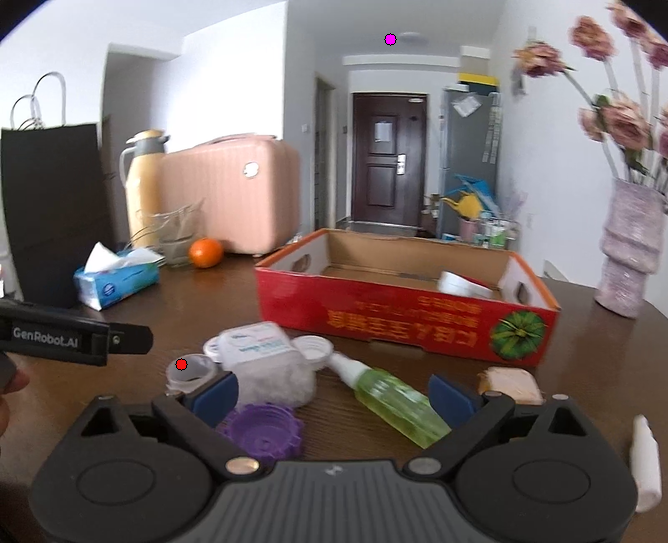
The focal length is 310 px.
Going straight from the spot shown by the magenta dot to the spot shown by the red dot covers 4.331 m.
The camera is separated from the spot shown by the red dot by 0.251 m.
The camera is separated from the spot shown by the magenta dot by 2.836 m.
